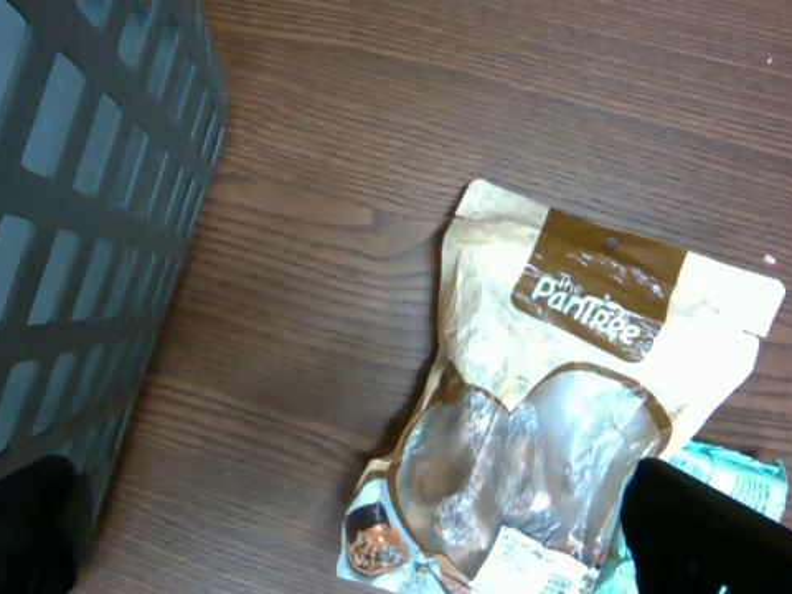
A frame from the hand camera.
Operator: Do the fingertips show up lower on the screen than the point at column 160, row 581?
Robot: No
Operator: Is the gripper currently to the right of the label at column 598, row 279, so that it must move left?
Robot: No
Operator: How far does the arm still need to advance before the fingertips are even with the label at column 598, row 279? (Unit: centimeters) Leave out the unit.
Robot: 17
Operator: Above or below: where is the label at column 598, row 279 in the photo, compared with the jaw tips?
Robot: Above
